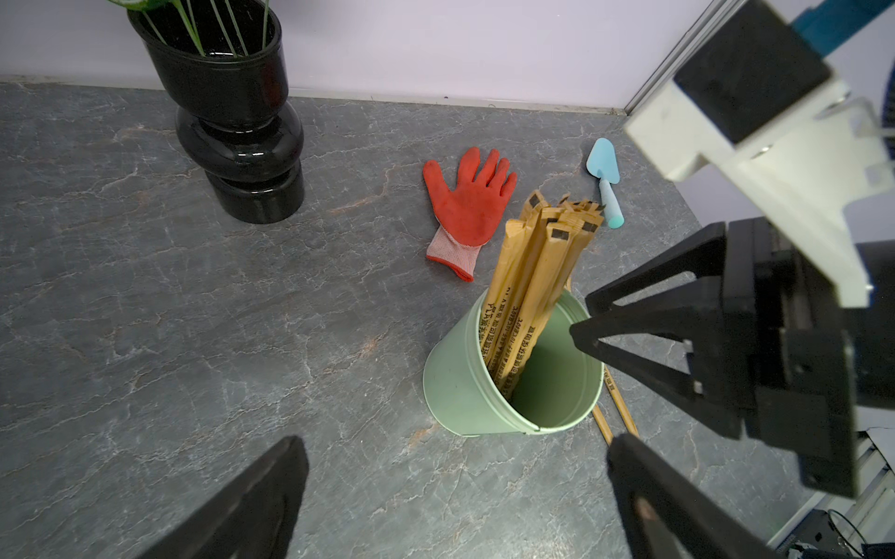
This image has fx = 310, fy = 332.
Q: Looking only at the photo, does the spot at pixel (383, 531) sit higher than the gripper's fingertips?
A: no
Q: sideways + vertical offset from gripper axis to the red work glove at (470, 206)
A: right: 3 centimeters; down: 3 centimeters
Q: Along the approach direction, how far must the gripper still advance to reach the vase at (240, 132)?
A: 23 centimeters
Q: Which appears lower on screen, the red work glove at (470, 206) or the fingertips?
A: the fingertips
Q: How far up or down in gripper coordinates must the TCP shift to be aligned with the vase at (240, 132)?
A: up: 7 centimeters
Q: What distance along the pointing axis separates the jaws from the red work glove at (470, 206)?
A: 38 centimeters
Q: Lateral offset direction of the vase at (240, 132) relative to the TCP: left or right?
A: left
